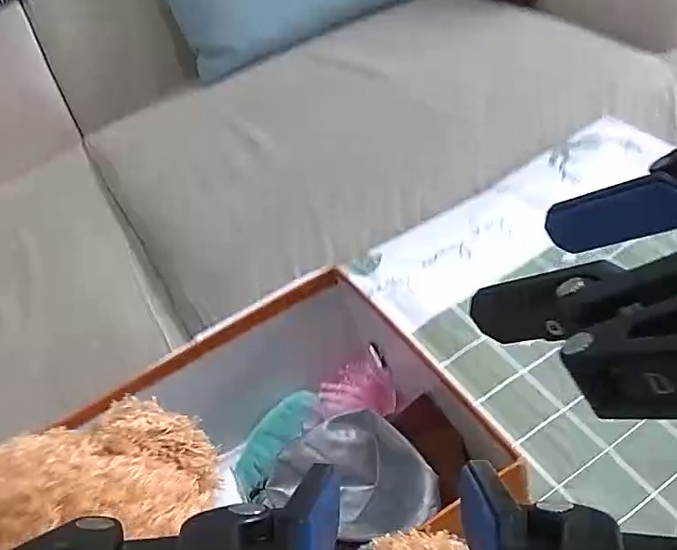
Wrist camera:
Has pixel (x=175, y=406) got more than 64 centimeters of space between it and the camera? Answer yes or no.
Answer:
No
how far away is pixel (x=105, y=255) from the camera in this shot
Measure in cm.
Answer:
Roughly 79.1 centimeters
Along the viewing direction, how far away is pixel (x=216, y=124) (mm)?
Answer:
Roughly 950 millimeters
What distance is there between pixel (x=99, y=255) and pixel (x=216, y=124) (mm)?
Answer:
Roughly 268 millimeters
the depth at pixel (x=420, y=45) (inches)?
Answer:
Roughly 38.3 inches
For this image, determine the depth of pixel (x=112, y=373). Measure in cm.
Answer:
Roughly 64.2 centimeters
